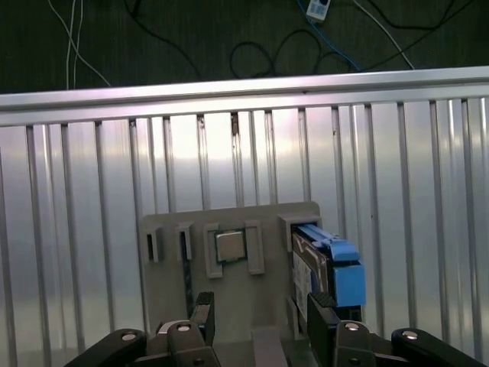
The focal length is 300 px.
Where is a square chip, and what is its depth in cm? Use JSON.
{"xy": [229, 247], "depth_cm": 33.9}
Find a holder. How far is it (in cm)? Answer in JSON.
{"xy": [229, 221], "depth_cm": 34.7}
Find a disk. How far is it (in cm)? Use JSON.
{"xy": [325, 264], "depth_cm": 20.4}
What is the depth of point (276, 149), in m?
0.357
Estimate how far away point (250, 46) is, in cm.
119.2
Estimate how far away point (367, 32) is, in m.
1.202
